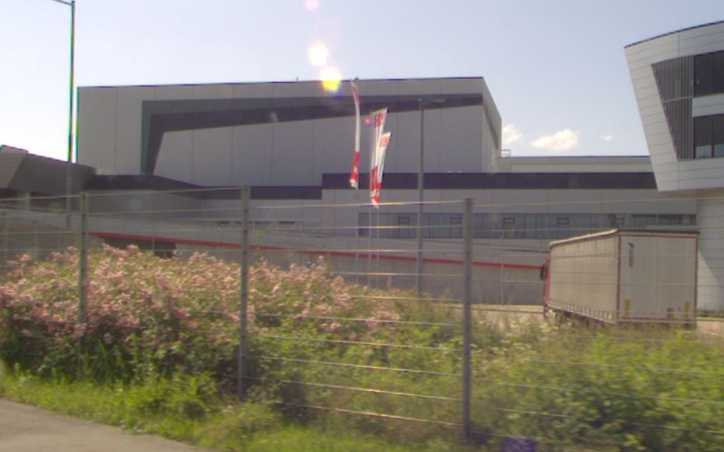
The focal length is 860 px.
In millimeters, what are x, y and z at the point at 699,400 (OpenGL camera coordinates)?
(2761, -1374, -6798)

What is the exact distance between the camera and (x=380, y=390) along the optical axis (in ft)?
26.0

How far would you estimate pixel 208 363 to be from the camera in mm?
8694

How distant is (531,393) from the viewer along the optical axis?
23.3 ft

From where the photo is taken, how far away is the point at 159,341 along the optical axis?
9213 millimetres

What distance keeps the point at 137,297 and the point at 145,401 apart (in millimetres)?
2001

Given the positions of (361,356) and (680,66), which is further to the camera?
(680,66)

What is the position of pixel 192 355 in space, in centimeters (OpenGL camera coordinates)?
(-169, -126, -873)

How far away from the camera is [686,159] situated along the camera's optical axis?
5643cm

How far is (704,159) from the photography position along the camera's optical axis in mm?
55576

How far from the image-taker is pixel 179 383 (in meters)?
8.28

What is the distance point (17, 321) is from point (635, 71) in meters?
56.6

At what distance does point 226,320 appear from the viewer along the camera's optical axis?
936 cm

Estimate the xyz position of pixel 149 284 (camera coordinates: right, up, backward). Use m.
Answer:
(-2.52, -0.67, -10.37)

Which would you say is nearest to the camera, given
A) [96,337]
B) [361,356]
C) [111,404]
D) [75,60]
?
[111,404]

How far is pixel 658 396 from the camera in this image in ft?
21.4

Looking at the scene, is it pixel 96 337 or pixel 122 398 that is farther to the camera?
pixel 96 337

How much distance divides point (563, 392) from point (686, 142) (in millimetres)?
54295

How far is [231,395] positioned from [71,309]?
288 cm

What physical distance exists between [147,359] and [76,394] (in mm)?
788

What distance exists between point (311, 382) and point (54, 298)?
420 cm

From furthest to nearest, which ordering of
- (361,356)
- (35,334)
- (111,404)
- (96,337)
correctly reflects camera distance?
(35,334)
(96,337)
(361,356)
(111,404)

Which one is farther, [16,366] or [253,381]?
[16,366]
